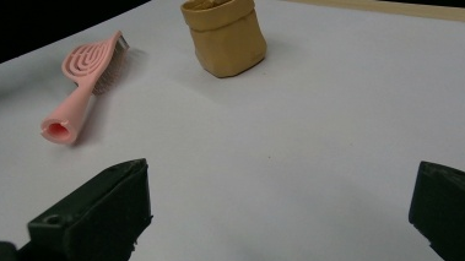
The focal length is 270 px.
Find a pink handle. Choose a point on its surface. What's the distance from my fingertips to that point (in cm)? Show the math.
Where the fingertips would meet: at (273, 162), depth ≈ 11.2 cm
Pink handle: at (61, 125), depth ≈ 26.9 cm
Forward = object depth − fingertip depth = 26.9 − 11.2 = 15.7 cm
Right of the fingertips ≈ -20.2 cm
Down from the fingertips ≈ -2.8 cm
Total distance = √(forward² + right² + down²) = √(15.7² + (-20.2)² + (-2.8)²) = 25.7 cm
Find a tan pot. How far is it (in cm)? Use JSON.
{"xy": [222, 22], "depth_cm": 26.7}
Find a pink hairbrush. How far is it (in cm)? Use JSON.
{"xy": [91, 65], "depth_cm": 33.3}
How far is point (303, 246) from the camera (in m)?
0.160
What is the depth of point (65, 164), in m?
0.259
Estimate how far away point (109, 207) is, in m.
0.068
